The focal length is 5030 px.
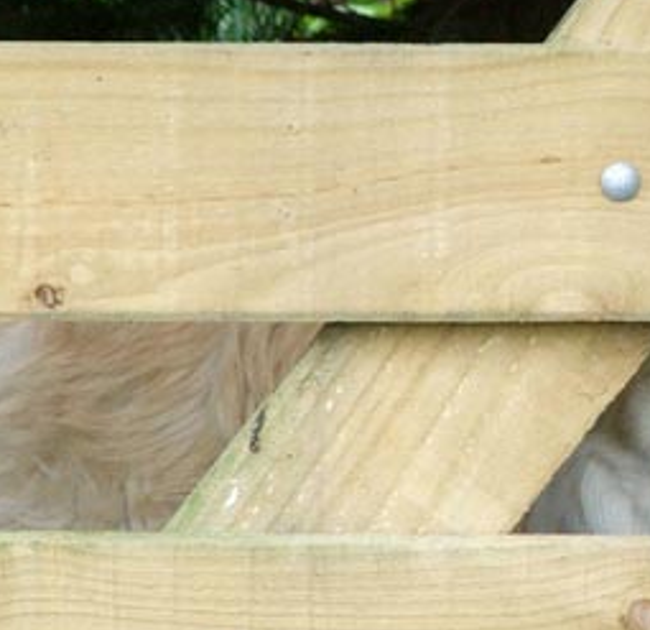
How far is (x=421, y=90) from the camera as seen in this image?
4825 mm

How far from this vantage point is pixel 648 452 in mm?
7290

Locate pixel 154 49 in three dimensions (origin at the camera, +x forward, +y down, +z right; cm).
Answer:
(482, -25, -16)

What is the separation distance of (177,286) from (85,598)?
32 centimetres

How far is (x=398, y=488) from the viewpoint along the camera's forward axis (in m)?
4.97

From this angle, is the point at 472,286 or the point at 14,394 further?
the point at 14,394

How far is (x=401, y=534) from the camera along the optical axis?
16.3ft

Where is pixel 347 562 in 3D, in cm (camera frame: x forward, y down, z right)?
(489, 24, 2)

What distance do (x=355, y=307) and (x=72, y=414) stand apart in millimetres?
3419

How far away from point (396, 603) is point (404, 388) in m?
0.21

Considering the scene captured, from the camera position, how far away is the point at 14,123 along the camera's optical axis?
480 cm

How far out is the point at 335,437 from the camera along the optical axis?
16.3 ft

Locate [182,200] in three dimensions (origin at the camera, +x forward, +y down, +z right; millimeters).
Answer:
(4827, -110, -137)

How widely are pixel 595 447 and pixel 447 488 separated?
2.44 meters

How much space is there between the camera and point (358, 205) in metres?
4.84

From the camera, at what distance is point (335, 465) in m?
4.98

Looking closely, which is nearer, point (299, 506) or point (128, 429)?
point (299, 506)

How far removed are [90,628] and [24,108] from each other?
51 centimetres

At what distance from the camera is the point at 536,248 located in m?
4.85

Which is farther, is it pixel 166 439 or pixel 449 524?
pixel 166 439

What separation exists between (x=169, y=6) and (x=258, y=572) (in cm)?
335
